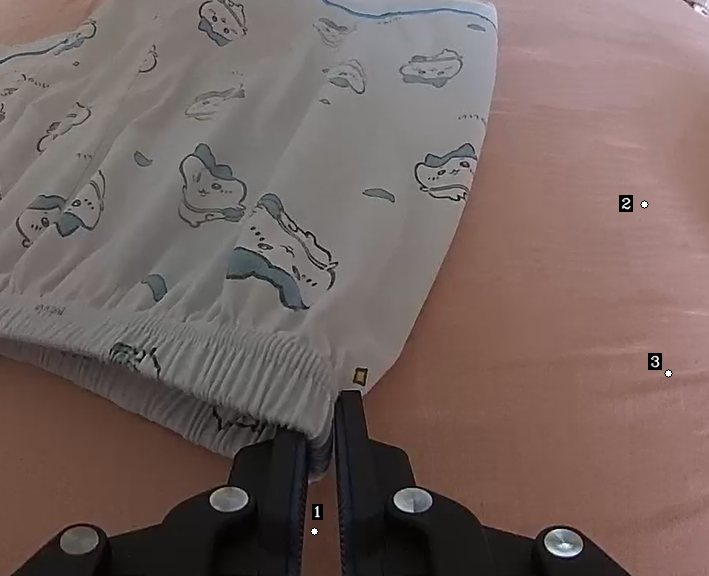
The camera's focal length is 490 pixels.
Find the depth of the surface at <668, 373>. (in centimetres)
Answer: 14 centimeters
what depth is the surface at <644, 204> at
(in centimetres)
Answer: 20 centimeters
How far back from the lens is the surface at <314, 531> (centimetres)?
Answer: 12 centimeters
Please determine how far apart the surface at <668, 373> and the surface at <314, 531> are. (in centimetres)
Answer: 13 centimeters
